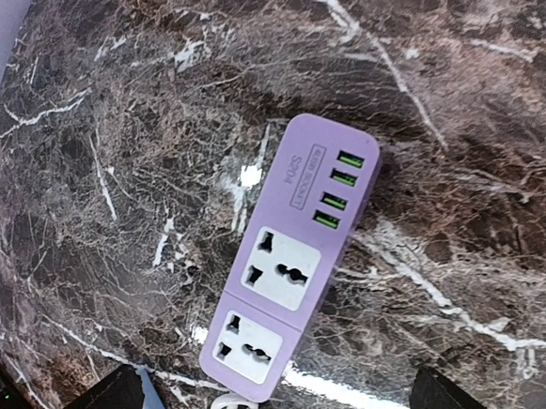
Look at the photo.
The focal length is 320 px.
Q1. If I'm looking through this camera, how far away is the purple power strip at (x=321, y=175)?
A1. About 15.3 cm.

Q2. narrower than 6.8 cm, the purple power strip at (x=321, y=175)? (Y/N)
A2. Y

